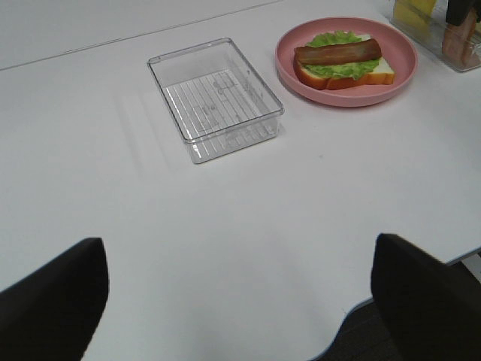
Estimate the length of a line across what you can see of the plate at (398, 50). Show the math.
True span ≈ 20.4 cm
Opposite edges: (276, 62), (416, 62)
Span in pixels = 416 − 276 = 140 px
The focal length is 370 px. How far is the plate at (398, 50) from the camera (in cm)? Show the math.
Distance from the camera = focal length × true span ÷ span in pixels = 370 × 20.4 ÷ 140 = 53.9 cm
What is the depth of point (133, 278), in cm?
37.7
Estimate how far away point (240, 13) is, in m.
0.721
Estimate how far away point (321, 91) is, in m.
0.515
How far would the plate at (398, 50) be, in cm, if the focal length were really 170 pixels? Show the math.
Distance from the camera = focal length × true span ÷ span in pixels = 170 × 20.4 ÷ 140 = 24.8 cm
